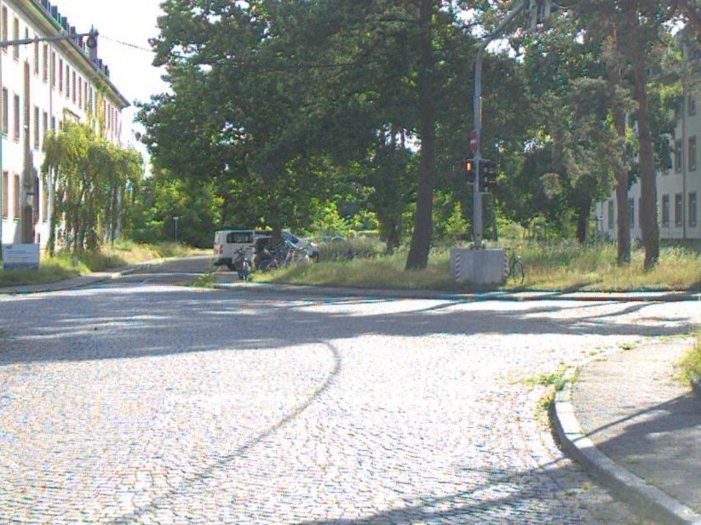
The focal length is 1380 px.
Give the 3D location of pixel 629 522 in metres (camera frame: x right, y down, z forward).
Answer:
(1.57, 1.39, 7.81)

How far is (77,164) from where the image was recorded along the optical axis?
221ft

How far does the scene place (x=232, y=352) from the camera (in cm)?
1792

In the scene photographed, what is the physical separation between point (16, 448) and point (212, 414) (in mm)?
2154

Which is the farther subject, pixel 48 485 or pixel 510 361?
pixel 510 361

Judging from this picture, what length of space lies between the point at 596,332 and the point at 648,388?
367 inches

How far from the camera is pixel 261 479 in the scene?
8802 mm

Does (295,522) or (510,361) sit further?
(510,361)

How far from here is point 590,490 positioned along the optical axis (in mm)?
8700

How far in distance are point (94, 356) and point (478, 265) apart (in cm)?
2163

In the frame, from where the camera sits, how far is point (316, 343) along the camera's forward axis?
1968 centimetres

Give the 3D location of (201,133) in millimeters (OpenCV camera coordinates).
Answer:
(-6629, -5471, 60824)

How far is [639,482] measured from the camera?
28.0 ft

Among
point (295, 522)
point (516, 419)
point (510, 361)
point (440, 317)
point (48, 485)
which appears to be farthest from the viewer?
point (440, 317)

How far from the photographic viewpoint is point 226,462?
31.0 ft

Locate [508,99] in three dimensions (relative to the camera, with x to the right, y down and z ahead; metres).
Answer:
(5.34, -5.22, 46.40)

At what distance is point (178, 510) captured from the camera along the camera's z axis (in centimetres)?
778

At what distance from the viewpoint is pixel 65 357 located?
17617mm

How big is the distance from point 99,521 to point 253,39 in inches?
2006

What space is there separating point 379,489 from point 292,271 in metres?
36.4

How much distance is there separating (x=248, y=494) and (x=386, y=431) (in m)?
2.81

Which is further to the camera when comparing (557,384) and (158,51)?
(158,51)

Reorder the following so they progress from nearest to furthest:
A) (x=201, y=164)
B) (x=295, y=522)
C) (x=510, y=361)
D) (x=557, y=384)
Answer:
(x=295, y=522)
(x=557, y=384)
(x=510, y=361)
(x=201, y=164)
